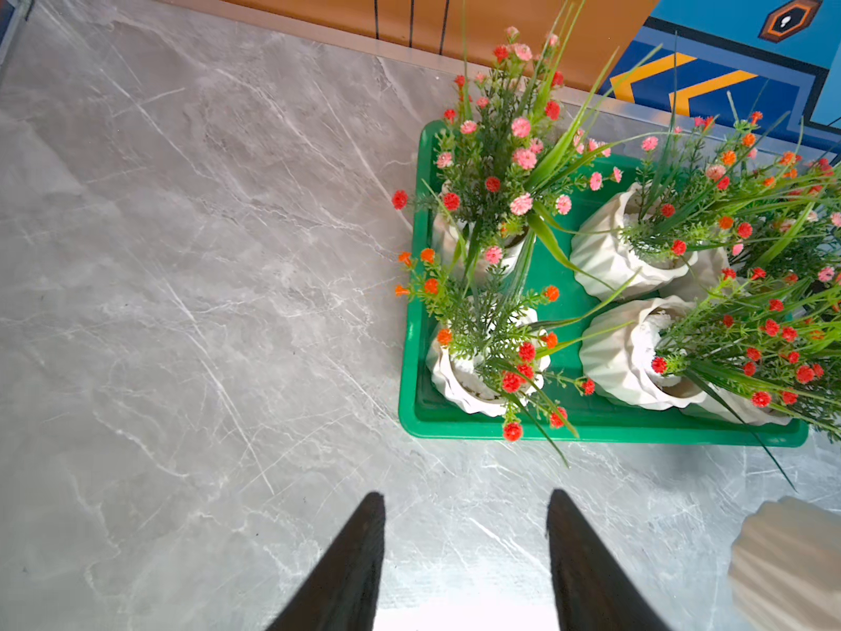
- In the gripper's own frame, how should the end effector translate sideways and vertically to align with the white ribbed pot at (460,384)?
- 0.7 centimetres left; 6.9 centimetres down
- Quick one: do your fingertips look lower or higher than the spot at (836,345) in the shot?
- lower
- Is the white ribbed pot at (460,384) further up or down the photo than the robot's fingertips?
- up
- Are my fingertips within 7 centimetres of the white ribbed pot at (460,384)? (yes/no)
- no
